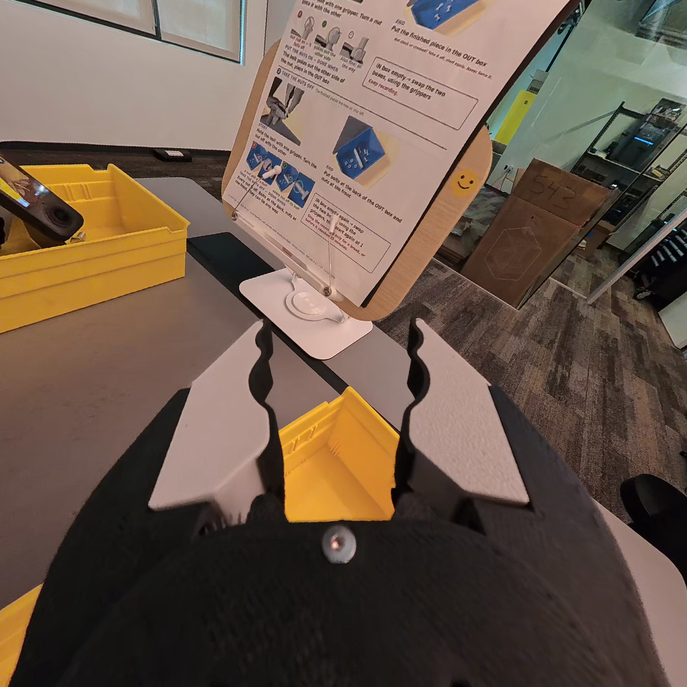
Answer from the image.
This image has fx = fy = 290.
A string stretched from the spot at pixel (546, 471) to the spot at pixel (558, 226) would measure 2.6 m.
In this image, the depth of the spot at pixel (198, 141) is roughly 2.8 m.
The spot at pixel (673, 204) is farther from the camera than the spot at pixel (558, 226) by 2.5 m.
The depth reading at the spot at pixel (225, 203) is 0.4 m.
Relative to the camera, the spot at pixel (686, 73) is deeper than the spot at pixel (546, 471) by 3.8 m.
